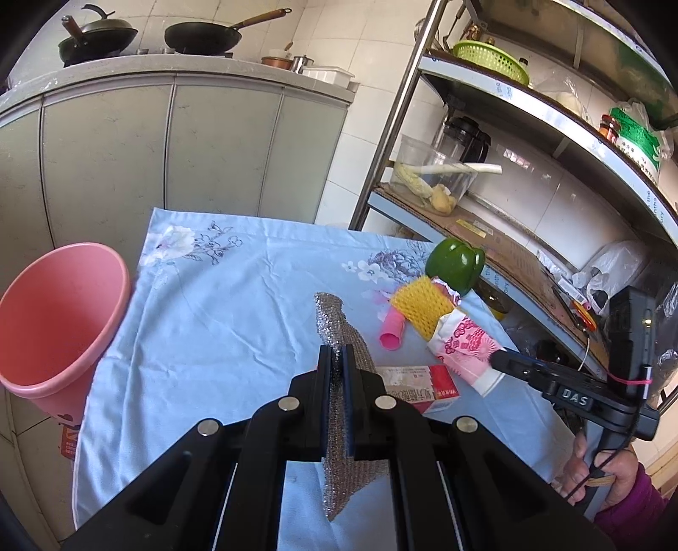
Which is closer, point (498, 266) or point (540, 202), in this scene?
point (498, 266)

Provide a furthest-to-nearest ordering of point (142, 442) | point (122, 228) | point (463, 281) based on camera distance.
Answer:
point (122, 228), point (463, 281), point (142, 442)

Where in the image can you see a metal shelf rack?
(551, 123)

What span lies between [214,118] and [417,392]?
845 millimetres

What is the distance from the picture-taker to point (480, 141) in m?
0.592

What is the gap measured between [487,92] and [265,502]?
2.141 feet

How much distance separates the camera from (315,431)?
7.1cm

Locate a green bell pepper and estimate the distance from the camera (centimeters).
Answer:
[456, 264], 36.4 centimeters

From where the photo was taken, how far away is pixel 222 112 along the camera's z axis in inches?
24.14

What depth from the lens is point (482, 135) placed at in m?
0.588

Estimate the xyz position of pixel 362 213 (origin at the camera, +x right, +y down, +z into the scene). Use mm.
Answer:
(69, -198, 681)

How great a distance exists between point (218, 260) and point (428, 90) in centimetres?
98.1

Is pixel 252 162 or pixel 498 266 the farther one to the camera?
pixel 252 162

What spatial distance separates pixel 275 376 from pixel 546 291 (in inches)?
24.24

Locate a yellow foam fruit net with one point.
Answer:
[421, 305]

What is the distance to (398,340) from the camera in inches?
11.12

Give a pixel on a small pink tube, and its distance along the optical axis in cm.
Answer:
(393,333), 26.9 cm

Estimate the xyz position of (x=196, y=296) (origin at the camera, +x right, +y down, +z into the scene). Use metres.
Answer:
(-0.146, 0.009, 0.246)

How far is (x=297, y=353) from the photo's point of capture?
0.237m

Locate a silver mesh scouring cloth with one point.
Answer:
[345,334]

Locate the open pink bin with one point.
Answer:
[59,321]

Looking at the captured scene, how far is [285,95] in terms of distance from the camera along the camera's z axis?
28.55 inches

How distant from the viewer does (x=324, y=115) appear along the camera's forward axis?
920mm
